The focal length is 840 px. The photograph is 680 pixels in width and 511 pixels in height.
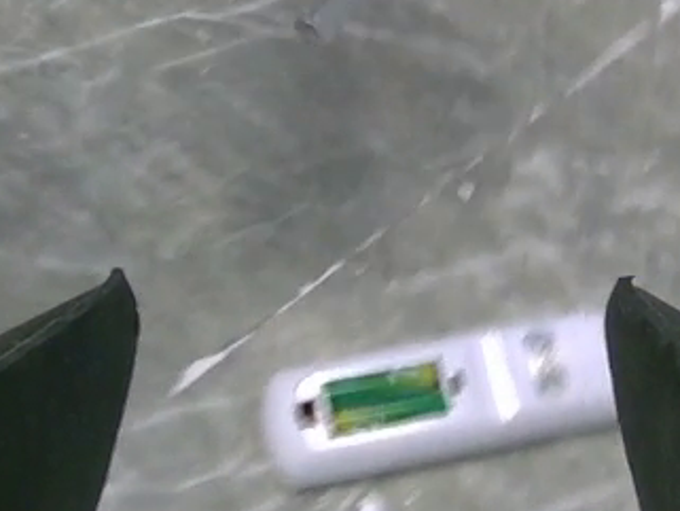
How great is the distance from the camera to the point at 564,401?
0.312 m

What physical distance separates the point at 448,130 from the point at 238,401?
15.7 centimetres

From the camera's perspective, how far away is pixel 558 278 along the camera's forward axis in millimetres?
355

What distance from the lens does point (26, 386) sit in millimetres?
110

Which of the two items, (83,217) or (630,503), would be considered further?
(83,217)

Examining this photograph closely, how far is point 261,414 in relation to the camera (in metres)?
0.335

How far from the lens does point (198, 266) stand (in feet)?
1.199

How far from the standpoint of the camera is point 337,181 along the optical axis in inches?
14.98

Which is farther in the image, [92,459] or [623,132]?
[623,132]

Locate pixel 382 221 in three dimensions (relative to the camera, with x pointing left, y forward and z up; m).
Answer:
(-0.019, 0.370, 0.015)

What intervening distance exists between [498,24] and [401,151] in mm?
93

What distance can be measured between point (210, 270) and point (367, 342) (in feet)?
0.247

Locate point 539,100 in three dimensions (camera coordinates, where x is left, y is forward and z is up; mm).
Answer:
(-97, 395, 75)

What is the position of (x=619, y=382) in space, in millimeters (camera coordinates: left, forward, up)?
(-48, 141, -22)

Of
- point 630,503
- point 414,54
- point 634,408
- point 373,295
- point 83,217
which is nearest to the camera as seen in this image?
point 634,408

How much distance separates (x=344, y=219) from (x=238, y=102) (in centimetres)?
8.3

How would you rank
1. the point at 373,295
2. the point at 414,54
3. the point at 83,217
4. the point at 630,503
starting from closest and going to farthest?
the point at 630,503 → the point at 373,295 → the point at 83,217 → the point at 414,54

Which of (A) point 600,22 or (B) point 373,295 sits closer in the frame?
(B) point 373,295

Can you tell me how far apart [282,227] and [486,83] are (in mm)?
124

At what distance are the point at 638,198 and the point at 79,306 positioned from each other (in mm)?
298

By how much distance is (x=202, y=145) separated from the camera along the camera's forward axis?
393 mm

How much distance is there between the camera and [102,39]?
0.424 m

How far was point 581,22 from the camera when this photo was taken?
41.7cm
